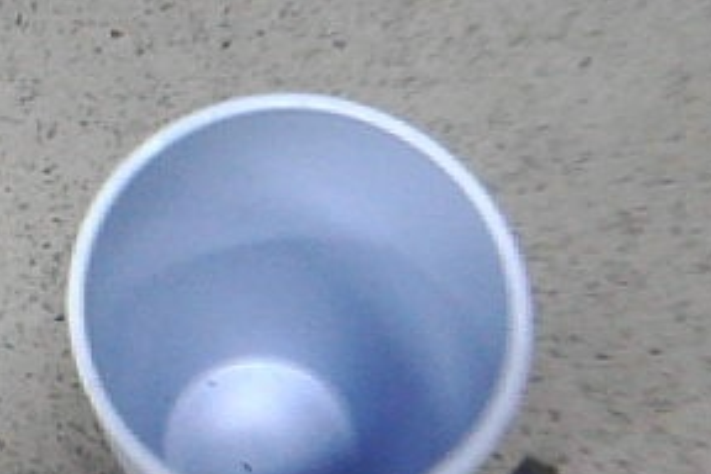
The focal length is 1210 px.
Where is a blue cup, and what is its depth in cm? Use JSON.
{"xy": [302, 292], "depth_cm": 27.8}
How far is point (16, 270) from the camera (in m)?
0.321
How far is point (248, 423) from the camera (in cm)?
30.6
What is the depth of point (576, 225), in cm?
32.8
